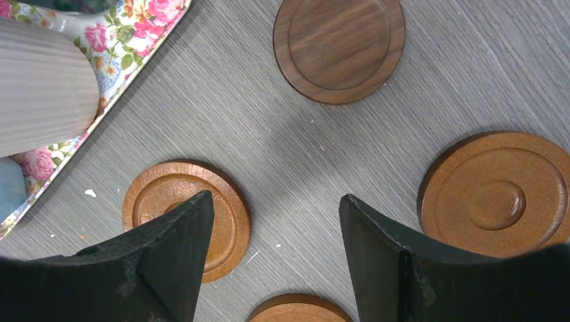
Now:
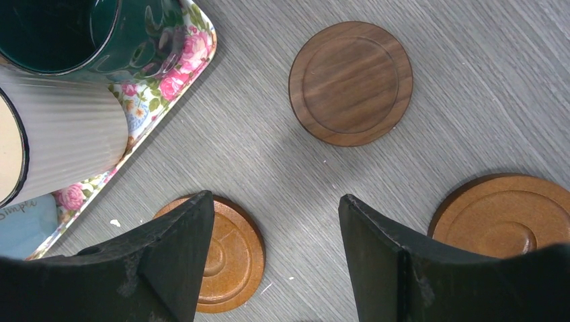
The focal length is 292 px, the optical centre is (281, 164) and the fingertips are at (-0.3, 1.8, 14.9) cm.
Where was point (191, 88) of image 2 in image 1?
[167, 42]
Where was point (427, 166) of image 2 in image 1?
[418, 125]
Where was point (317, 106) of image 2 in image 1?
[304, 60]
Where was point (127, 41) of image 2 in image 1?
out of view
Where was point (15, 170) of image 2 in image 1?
out of view
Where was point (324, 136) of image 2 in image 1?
[311, 93]
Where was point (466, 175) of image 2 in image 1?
[458, 133]
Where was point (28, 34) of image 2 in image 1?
out of view
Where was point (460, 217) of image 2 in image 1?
[452, 176]
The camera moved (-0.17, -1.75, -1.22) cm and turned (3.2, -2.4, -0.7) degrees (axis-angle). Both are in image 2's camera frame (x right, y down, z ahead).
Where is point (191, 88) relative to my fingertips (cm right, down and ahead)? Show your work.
In image 1: (167, 42)
Lens distortion: small
Corrected for the turn = (167, 42) rotated by (-3.2, 2.4, 0.7) degrees = (184, 61)
Disparity in y = 61 - 88 = -27 px
Pixels from centre = 61 - 164 = -103 px
Depth = (focal length * move down - pixels from centre * move ahead) / disparity = (292 * (-1.75) - (-103) * (-1.22)) / (-27) = (-511 - 125.66) / (-27) = -636.66 / (-27) = 23.6 cm
Right of the camera = (x - centre x) * depth / focal length = (191 - 281) * 23.6 / 292 = -7.3 cm
Down from the camera = (y - centre y) * depth / focal length = (88 - 164) * 23.6 / 292 = -6.1 cm
From the fingertips = (right, down, depth) - fingertips = (-7.3, -6.1, 23.6) - (-0.3, 1.8, 14.9) = (-7.0, -7.9, 8.7) cm
Between the fingers? no
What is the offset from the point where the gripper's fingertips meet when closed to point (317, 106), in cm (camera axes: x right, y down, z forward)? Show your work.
In image 1: (304, 60)
Lens distortion: small
Corrected for the turn = (304, 60) rotated by (-3.2, 2.4, 0.7) degrees = (317, 78)
Disparity in y = 78 - 106 = -28 px
Pixels from centre = 78 - 164 = -86 px
Depth = (focal length * move down - pixels from centre * move ahead) / disparity = (292 * (-1.75) - (-86) * (-1.22)) / (-28) = (-511 - 104.92) / (-28) = -615.92 / (-28) = 22.0 cm
Right of the camera = (x - centre x) * depth / focal length = (317 - 281) * 22.0 / 292 = 2.7 cm
Down from the camera = (y - centre y) * depth / focal length = (106 - 164) * 22.0 / 292 = -4.4 cm
From the fingertips = (right, down, depth) - fingertips = (2.7, -4.4, 22.0) - (-0.3, 1.8, 14.9) = (3.0, -6.2, 7.1) cm
Between the fingers? no
